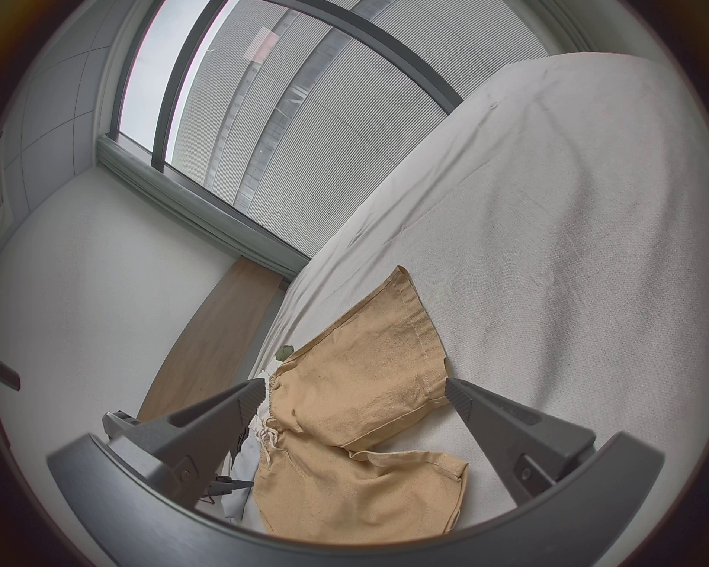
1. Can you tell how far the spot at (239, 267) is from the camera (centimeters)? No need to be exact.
134
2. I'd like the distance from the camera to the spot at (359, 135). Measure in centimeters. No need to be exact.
90
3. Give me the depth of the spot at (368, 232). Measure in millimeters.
593
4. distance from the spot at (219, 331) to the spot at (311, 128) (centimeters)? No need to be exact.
131
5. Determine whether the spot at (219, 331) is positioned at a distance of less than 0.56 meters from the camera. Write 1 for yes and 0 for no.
0
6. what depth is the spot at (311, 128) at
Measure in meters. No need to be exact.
0.90
